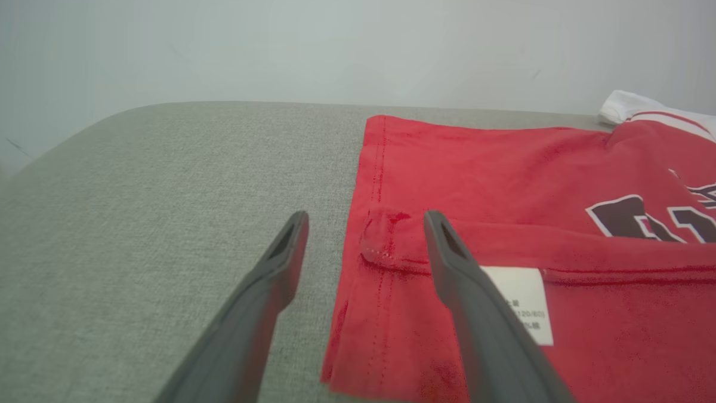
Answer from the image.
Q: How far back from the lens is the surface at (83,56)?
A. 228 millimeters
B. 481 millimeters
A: B
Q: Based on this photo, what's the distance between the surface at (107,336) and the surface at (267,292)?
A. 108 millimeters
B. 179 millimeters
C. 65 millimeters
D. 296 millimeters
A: A
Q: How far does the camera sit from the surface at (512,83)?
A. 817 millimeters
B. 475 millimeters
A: B
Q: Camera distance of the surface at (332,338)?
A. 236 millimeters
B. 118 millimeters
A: B
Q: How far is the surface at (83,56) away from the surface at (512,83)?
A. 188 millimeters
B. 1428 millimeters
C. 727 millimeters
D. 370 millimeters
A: C
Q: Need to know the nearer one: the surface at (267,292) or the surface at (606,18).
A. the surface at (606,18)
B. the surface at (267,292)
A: B
